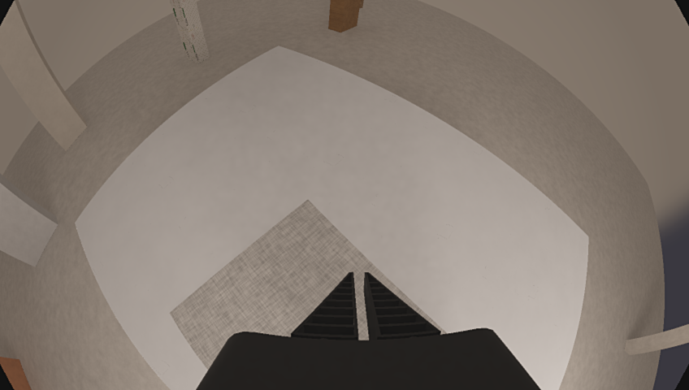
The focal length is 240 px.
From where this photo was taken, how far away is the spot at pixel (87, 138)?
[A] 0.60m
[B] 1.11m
B
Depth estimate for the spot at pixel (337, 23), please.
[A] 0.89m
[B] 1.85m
B
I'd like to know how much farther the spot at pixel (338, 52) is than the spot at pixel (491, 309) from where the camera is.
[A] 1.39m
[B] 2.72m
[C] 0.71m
A
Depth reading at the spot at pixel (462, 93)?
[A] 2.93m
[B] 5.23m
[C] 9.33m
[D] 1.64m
D
